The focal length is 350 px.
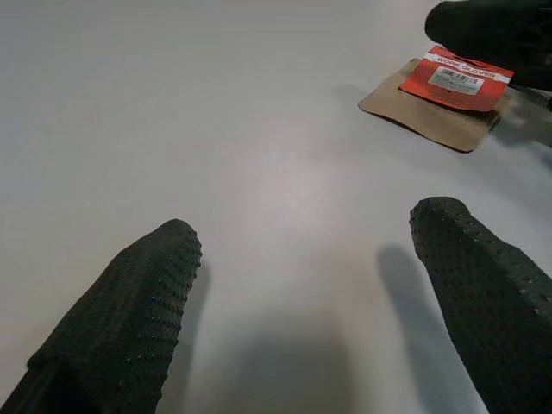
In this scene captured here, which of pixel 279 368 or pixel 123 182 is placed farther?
pixel 123 182

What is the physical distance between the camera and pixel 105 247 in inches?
5.01

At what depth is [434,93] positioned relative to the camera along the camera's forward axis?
207 mm

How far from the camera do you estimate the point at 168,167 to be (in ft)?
0.513

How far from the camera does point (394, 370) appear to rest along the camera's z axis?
0.336 feet

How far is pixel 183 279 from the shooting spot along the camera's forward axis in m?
0.080

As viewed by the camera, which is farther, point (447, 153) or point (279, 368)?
point (447, 153)

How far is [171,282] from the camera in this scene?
7.2cm

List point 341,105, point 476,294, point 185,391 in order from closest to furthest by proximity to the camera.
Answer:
1. point 476,294
2. point 185,391
3. point 341,105

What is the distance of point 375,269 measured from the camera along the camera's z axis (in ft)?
0.410

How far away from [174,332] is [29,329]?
61mm

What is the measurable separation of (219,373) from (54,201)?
0.100 meters

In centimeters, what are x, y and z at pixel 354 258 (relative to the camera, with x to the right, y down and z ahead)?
(2.7, 1.9, 12.8)

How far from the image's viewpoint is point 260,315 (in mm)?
113

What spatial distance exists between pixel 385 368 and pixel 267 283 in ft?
0.148

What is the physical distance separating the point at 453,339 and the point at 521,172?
0.429 feet

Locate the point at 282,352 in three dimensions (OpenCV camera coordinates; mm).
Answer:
(1, 44, 105)

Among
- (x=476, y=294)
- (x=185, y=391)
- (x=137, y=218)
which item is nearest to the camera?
(x=476, y=294)

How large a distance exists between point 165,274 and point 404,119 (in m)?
0.165

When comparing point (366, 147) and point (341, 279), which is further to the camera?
point (366, 147)

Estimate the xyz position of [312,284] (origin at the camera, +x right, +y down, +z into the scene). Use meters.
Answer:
(0.011, 0.026, 0.121)

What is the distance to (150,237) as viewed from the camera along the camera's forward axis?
3.29 inches

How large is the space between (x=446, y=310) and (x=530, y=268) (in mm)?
19
